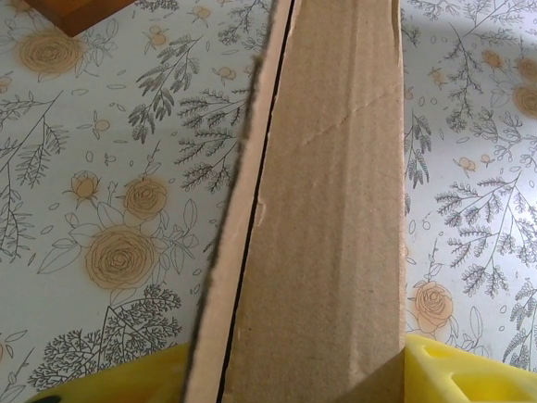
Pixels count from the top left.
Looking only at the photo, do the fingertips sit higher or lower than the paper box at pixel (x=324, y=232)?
lower
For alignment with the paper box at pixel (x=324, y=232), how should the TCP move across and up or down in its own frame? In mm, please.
right by 5 millimeters, up by 29 millimeters
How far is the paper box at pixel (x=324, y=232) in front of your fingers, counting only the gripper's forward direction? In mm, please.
13 millimeters
